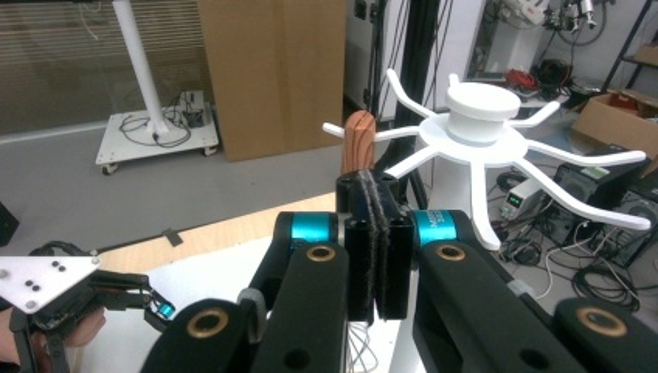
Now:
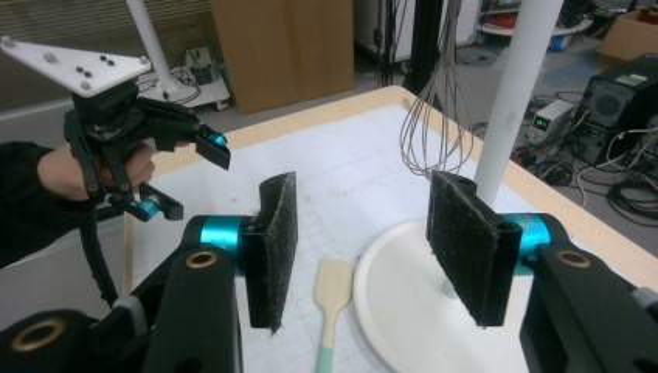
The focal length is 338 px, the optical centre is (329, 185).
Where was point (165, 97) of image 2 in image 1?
[155, 138]
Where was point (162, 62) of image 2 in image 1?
[155, 105]
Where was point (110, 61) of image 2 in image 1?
[62, 266]
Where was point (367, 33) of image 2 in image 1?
[357, 91]
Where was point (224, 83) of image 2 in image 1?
[214, 128]
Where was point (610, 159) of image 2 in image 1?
[577, 242]
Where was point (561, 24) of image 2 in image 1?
[540, 96]
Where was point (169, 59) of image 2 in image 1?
[164, 99]
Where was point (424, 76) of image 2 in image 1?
[405, 148]
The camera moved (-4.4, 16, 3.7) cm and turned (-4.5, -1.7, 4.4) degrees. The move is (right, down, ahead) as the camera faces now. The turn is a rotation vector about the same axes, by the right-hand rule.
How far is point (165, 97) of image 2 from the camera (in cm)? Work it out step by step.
Match in image 1: (155, 138)
Lens distortion: small
With the camera's turn undone = (155, 138) rotated by (4.5, 1.7, -4.4) degrees = (161, 125)
Parallax in y = 125 - 97 = 28 px
Pixels from centre = 125 - 185 = -60 px
Depth = (focal length * move down - pixels from centre * move ahead) / parallax = (338 * 16 - (-60) * 3.7) / 28 = (5408 - (-222)) / 28 = 5630 / 28 = 201.1 cm
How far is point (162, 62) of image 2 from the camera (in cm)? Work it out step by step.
Match in image 1: (155, 105)
Lens distortion: small
With the camera's turn undone = (155, 105) rotated by (4.5, 1.7, -4.4) degrees = (157, 91)
Parallax in y = 91 - 62 = 29 px
Pixels from centre = 91 - 185 = -94 px
Depth = (focal length * move down - pixels from centre * move ahead) / parallax = (338 * 16 - (-94) * 3.7) / 29 = (5408 - (-347.8)) / 29 = 5755.8 / 29 = 198.5 cm
